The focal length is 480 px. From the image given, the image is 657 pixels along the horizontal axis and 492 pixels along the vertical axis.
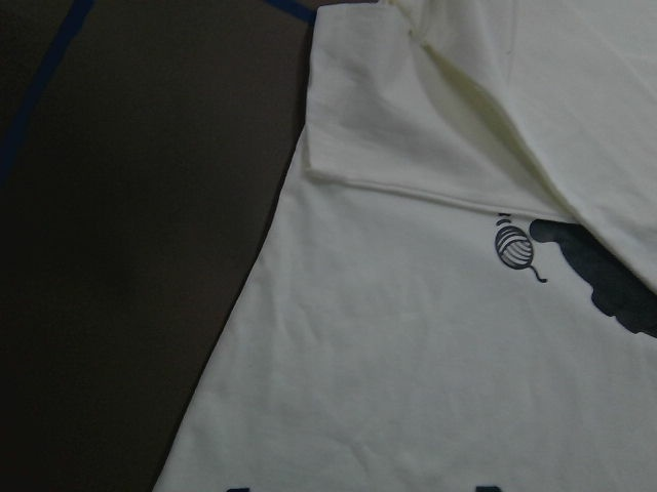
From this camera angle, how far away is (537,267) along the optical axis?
328 mm

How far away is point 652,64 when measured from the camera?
374 mm

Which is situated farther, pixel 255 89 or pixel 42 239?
pixel 255 89

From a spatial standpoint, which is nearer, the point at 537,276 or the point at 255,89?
the point at 255,89

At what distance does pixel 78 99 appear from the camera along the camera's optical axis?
0.263m

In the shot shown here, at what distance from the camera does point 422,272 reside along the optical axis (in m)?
0.306

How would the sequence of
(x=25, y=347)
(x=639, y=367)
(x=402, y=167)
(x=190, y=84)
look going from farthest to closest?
(x=639, y=367) > (x=402, y=167) > (x=190, y=84) > (x=25, y=347)

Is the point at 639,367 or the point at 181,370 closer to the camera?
the point at 181,370

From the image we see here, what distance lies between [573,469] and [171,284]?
0.287 meters

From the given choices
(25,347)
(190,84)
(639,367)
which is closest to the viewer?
(25,347)

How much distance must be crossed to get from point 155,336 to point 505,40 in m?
0.305

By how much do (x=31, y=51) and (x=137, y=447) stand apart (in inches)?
8.76

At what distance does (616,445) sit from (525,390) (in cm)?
8.4

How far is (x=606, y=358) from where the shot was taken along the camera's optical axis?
0.335m

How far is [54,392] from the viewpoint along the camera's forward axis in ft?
0.811

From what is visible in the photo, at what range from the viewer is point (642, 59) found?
372mm

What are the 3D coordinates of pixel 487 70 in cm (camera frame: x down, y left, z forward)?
(-12.4, -10.9, 33.1)

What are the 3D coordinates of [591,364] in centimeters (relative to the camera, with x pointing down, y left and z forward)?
(8.1, -18.3, 33.2)

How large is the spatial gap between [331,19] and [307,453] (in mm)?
261

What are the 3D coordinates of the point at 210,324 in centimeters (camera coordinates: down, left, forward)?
(4.3, 6.7, 27.0)

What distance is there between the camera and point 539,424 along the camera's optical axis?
316 millimetres

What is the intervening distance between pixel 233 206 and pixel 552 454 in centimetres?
26.3

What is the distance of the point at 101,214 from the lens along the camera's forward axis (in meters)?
0.261
